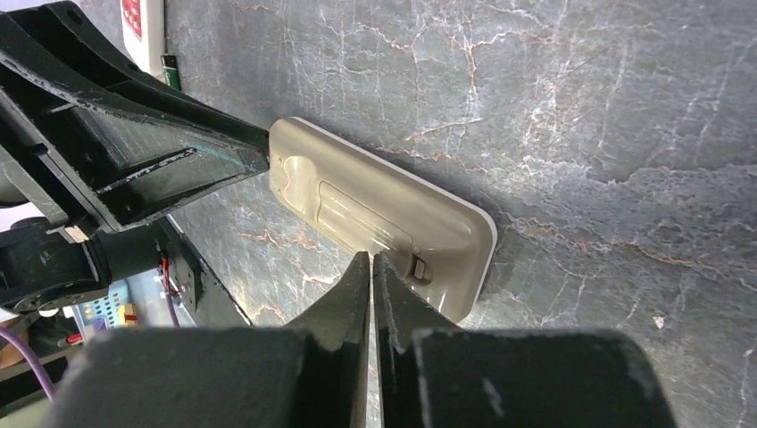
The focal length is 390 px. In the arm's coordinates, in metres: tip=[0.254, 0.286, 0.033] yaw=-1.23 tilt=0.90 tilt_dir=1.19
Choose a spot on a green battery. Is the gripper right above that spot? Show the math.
Green battery: at (166, 58)
Going straight down, the gripper lands at: (418, 237)
Gap right in the image ≈ -0.249 m
Gap up in the image ≈ 0.082 m
Image right, in the arm's axes = (cos(yaw), sin(yaw)) = (cos(-1.23), sin(-1.23)) = (0.334, -0.942)
Image up, in the arm's axes = (-sin(yaw), cos(yaw)) = (0.942, 0.334)
Move = gap right × image right + gap up × image up = -0.249 × (0.334, -0.942) + 0.082 × (0.942, 0.334) = (-0.006, 0.262) m
Target = tip + move = (0.254, 0.286) + (-0.006, 0.262) = (0.248, 0.548) m
Length of the move = √((-0.006)² + 0.262²) = 0.262 m
Lined up (within 0.02 m)? 0.262 ≥ 0.02, so no
